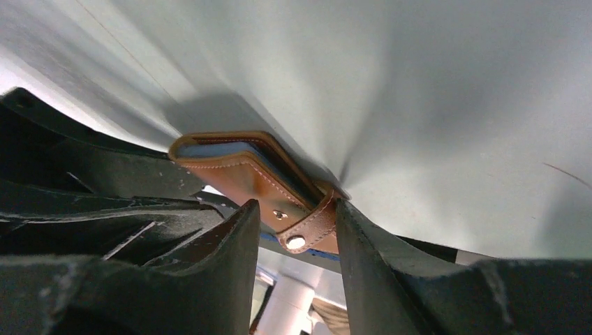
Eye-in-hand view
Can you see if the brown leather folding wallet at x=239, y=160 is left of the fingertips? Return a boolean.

true

